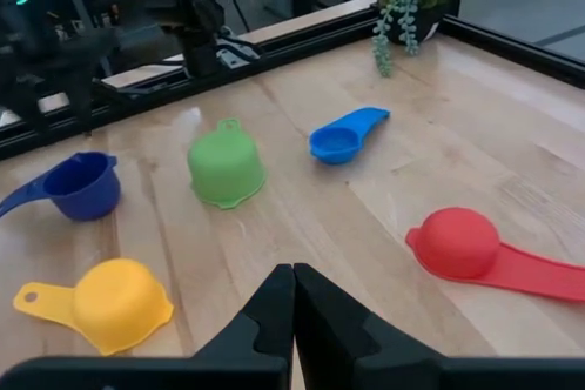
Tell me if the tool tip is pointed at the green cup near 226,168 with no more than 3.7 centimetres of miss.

Nope

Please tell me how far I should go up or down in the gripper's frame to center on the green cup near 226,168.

You'd move 33 millimetres down.

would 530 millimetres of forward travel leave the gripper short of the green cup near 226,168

Nope

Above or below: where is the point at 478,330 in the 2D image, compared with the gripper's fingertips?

In the 2D image, the point at 478,330 is below the gripper's fingertips.

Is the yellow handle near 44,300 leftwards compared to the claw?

Yep

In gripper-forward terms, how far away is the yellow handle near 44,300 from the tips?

Roughly 189 millimetres ahead of the tips.

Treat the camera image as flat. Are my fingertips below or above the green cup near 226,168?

The fingertips appear below the green cup near 226,168 in the camera image.

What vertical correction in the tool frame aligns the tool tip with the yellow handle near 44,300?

Shift 132 millimetres down.

